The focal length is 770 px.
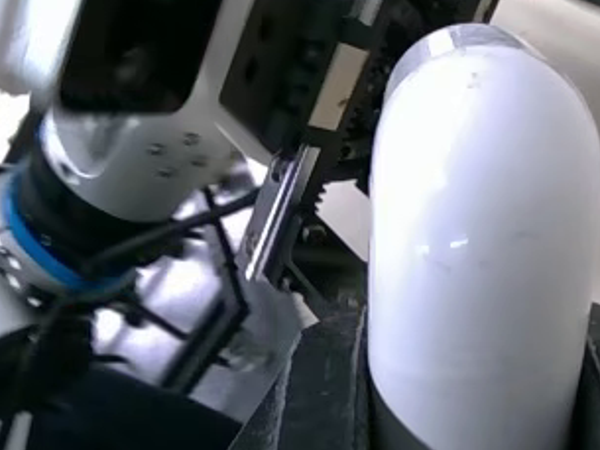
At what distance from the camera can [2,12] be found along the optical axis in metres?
0.161

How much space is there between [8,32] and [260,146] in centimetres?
6.3

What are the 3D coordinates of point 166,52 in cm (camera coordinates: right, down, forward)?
(-2.9, -3.8, 17.4)

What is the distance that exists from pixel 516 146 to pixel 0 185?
11.69 inches

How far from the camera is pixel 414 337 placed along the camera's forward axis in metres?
0.068

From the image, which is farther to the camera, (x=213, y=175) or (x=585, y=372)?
(x=213, y=175)

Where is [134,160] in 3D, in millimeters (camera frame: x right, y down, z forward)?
(-57, -22, 276)

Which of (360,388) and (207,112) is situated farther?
(207,112)

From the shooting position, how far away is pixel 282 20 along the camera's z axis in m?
0.185

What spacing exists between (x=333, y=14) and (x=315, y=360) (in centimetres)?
12.8

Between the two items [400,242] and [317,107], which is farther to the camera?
[317,107]

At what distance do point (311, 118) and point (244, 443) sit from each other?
136 millimetres

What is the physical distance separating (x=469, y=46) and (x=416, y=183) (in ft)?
0.057

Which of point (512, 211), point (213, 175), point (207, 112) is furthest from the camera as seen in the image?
point (213, 175)

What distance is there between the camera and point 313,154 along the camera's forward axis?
7.87 inches

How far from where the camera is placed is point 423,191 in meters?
0.067

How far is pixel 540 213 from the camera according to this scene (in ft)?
0.210

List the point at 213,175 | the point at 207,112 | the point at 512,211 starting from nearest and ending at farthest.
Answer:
the point at 512,211
the point at 207,112
the point at 213,175

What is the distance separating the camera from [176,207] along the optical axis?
0.303 meters

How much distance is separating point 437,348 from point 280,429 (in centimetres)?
1.6

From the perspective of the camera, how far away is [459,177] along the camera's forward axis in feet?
0.215

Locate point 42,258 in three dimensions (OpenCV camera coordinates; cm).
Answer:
(-10.2, 1.4, 31.7)

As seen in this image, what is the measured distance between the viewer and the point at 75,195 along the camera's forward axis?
0.298 metres
